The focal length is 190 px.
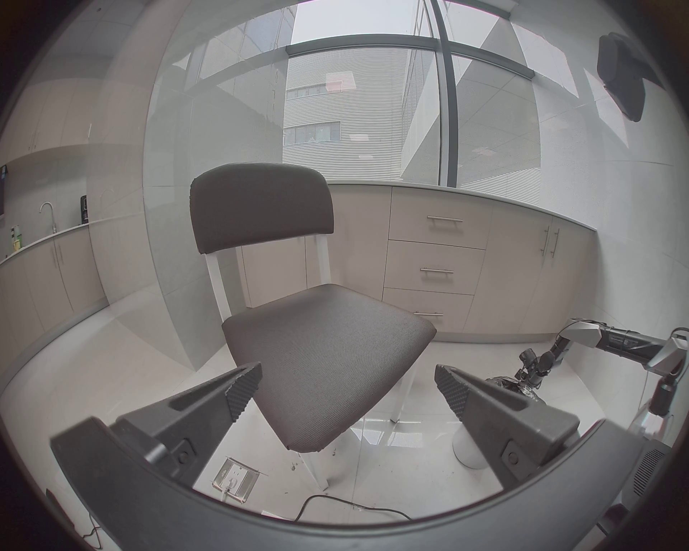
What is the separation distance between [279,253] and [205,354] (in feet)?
2.060

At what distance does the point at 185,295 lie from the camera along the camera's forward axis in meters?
0.621

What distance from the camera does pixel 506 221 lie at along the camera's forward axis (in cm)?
63.9

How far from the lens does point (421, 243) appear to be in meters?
0.756

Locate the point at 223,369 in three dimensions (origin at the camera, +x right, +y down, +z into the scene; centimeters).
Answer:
(-58.4, 43.7, 73.5)

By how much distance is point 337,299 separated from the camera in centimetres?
50.6

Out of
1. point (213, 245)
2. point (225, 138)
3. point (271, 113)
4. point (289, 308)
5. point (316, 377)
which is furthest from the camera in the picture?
point (271, 113)

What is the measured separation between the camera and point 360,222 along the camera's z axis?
774 millimetres

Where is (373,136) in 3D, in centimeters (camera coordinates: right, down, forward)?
(18.6, -93.9, 104.2)

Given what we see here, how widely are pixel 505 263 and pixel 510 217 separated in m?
0.217

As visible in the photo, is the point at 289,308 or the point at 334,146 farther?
the point at 334,146

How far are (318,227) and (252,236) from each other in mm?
204

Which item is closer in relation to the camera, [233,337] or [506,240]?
[233,337]

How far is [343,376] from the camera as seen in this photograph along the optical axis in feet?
0.862

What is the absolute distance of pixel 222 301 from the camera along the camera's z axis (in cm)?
39.9

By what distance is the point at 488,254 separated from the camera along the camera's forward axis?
707 millimetres

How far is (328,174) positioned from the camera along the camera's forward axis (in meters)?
1.196

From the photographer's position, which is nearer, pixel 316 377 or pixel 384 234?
pixel 316 377

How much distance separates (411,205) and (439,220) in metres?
0.135

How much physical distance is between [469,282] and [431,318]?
0.847ft

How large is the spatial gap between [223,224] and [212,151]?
2.035 ft

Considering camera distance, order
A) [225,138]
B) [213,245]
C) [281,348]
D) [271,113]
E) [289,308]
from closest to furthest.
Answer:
[281,348]
[213,245]
[289,308]
[225,138]
[271,113]

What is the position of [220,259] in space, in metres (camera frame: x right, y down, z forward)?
(-0.627, -0.092, 0.827)
